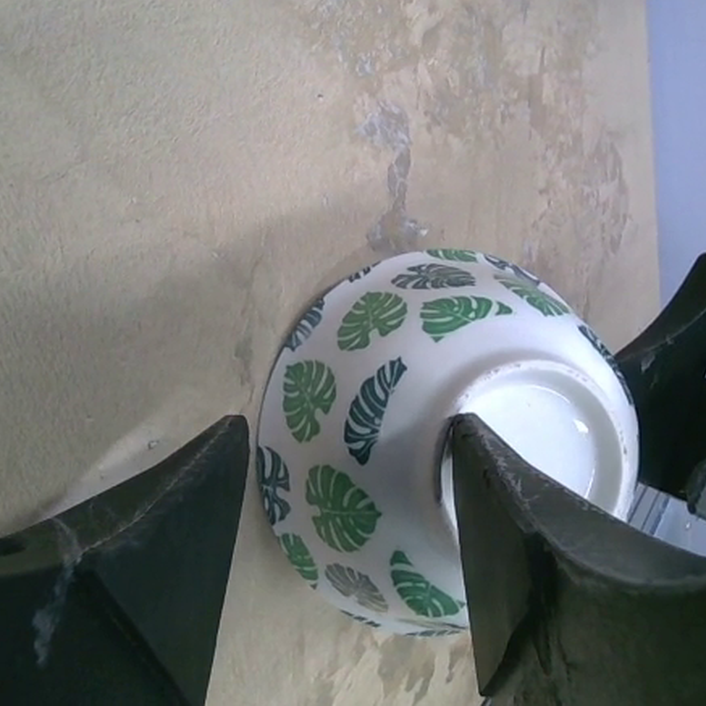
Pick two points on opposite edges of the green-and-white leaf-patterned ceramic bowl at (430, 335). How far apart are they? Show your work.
Physical span ≈ 10.5 cm
Edge pixels: (280, 542), (586, 325)
Span in pixels = √((586 - 280)² + (542 - 325)²) = 375 px
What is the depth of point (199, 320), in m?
0.168
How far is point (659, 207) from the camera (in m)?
0.551
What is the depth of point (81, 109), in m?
0.140
